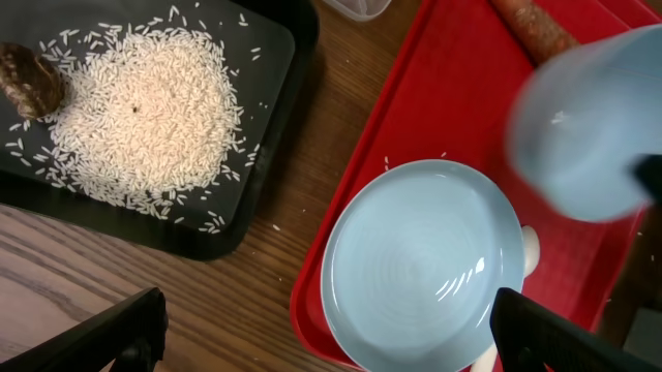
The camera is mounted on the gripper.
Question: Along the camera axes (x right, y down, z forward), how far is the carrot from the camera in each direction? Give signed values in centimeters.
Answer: [17.8, -12.6, 27.9]

